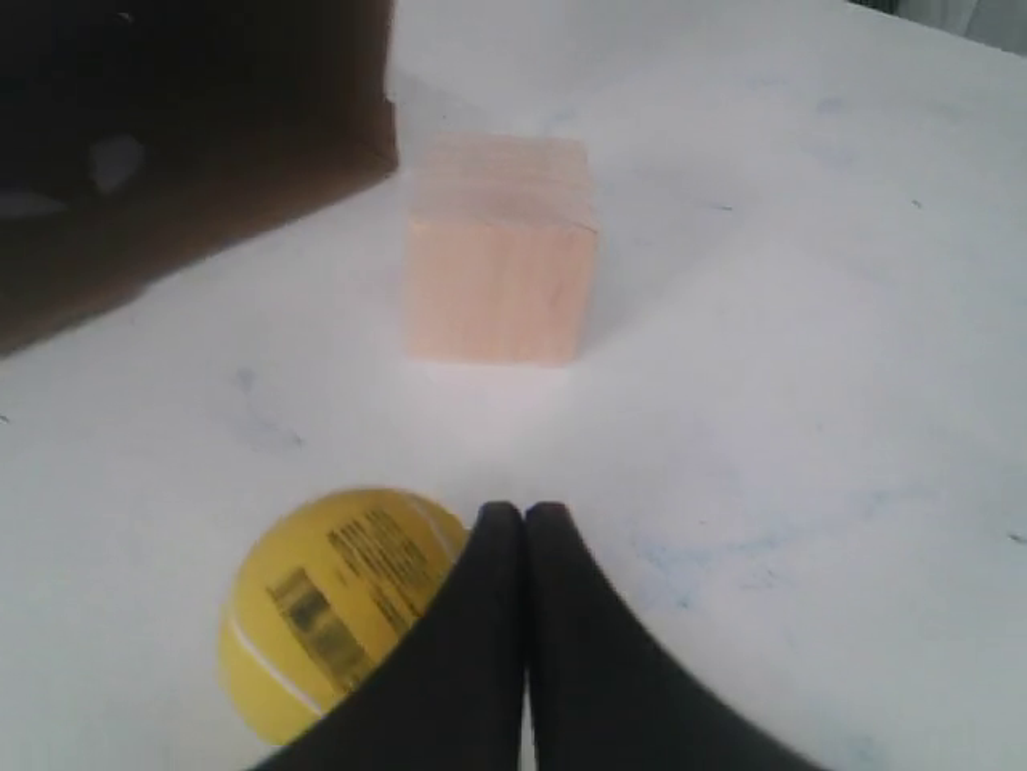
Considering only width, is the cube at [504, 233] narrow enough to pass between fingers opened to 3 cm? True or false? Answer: False
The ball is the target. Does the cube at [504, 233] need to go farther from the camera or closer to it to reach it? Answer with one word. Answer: Closer
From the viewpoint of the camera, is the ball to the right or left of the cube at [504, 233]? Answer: Left
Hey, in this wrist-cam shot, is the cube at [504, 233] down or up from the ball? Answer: Up
